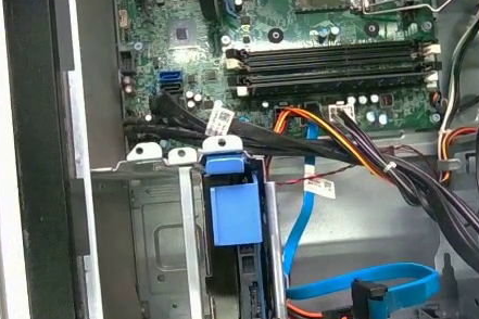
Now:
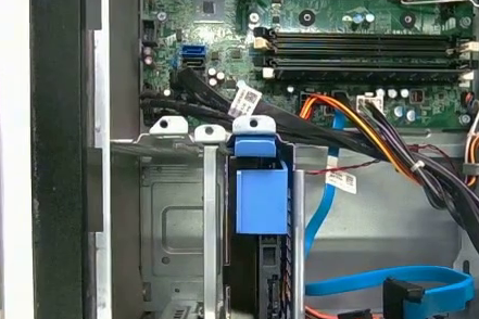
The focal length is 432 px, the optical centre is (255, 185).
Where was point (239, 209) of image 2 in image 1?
[215, 224]
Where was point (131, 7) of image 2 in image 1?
[109, 40]
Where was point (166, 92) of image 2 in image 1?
[148, 118]
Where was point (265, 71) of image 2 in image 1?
[239, 89]
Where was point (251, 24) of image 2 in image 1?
[223, 46]
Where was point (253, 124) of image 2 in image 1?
[221, 143]
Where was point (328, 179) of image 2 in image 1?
[306, 187]
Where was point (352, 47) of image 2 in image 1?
[320, 59]
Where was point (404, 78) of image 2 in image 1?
[373, 84]
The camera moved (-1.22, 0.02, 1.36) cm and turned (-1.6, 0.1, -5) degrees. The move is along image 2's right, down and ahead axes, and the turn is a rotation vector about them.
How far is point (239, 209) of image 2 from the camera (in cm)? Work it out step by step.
Match in image 1: (215, 224)
Lens distortion: small
Corrected for the turn = (215, 224) rotated by (1.6, -0.1, 5) degrees = (212, 208)
Shift in x = 212 − 239 = -27 px
Pixels from centre = 212 − 255 = -43 px
Depth = (focal length × move right − pixels from centre × move ahead) ÷ shift = (432 × (-1.22) − (-43) × 1.36) ÷ (-27) = (-527.04 − (-58.48)) ÷ (-27) = -468.56 ÷ (-27) = 17.4 cm
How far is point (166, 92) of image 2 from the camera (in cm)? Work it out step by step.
Match in image 1: (148, 118)
Lens distortion: small
Corrected for the turn = (148, 118) rotated by (1.6, -0.1, 5) degrees = (153, 96)
Shift in x = 153 − 166 = -13 px
Pixels from centre = 153 − 255 = -102 px
Depth = (focal length × move right − pixels from centre × move ahead) ÷ shift = (432 × (-1.22) − (-102) × 1.36) ÷ (-13) = (-527.04 − (-138.72)) ÷ (-13) = -388.32 ÷ (-13) = 29.9 cm
